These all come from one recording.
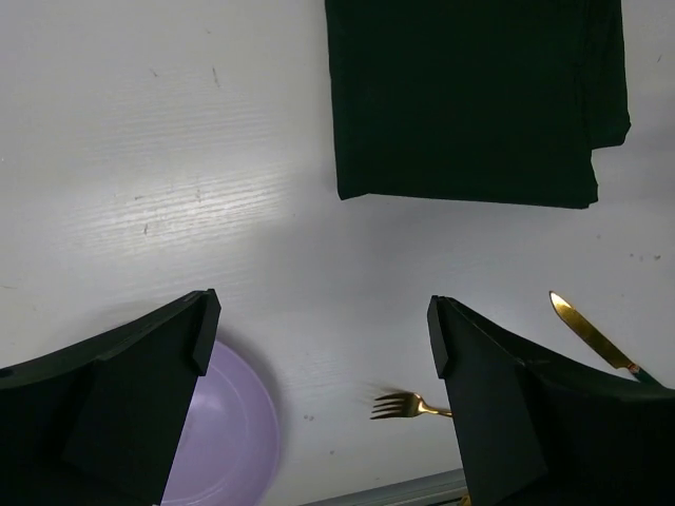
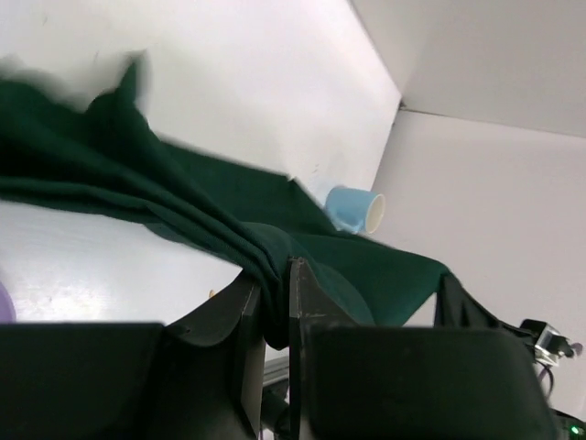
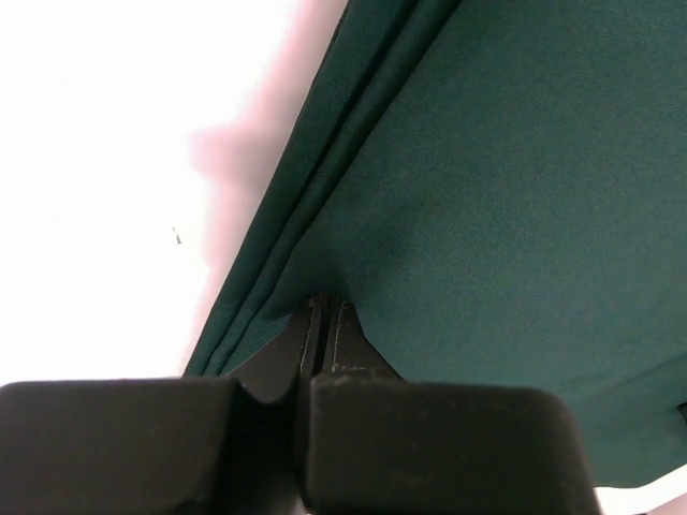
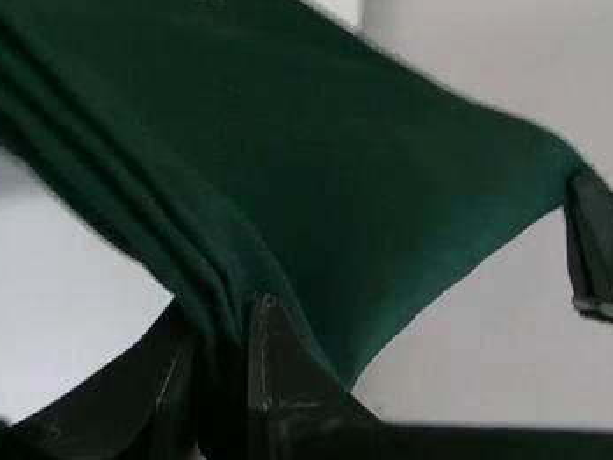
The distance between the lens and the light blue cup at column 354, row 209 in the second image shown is 72 centimeters.
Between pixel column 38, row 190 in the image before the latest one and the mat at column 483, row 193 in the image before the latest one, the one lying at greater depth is the mat at column 483, row 193 in the image before the latest one.
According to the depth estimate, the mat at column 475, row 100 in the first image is 33 centimeters from the camera.
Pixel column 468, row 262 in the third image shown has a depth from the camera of 15 centimeters.
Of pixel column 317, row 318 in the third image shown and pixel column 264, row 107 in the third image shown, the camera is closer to pixel column 264, row 107 in the third image shown.
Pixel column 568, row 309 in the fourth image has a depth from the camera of 89 centimeters.
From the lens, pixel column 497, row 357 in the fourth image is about 93 centimeters away.
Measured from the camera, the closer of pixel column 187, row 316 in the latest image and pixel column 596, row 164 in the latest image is pixel column 187, row 316 in the latest image.
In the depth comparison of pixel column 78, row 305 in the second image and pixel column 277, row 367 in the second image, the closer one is pixel column 78, row 305 in the second image.
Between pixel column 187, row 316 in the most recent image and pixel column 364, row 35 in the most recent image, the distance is 91 centimeters.
